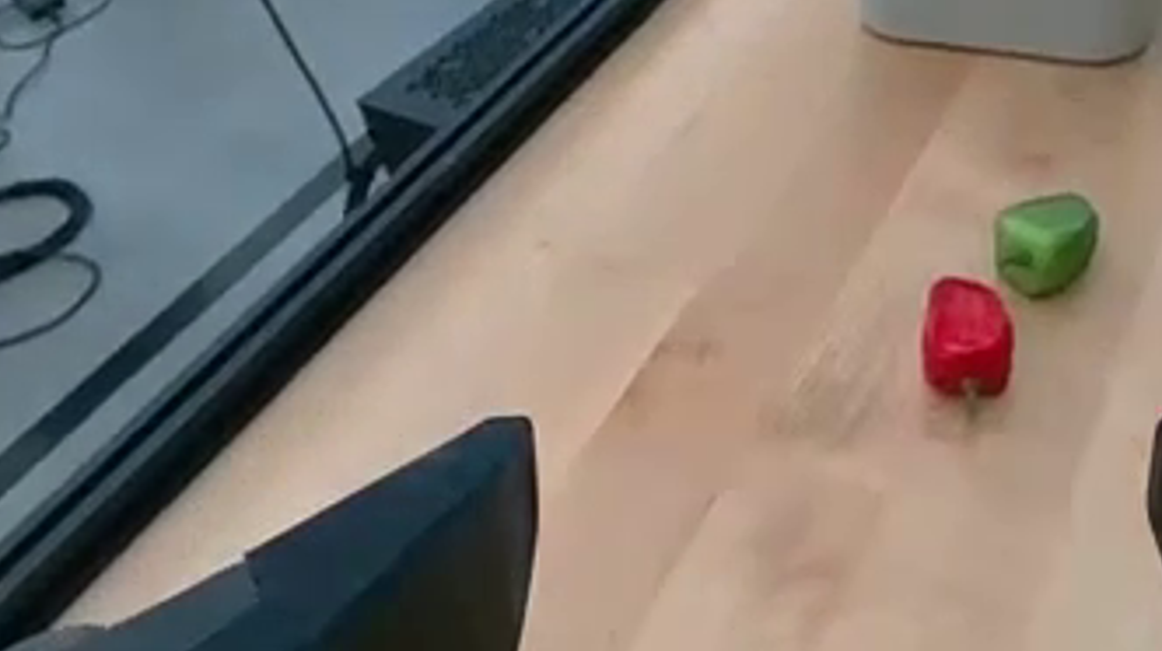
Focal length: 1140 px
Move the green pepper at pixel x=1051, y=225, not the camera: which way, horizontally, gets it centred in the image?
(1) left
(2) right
(1)

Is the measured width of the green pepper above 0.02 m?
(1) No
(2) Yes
(2)

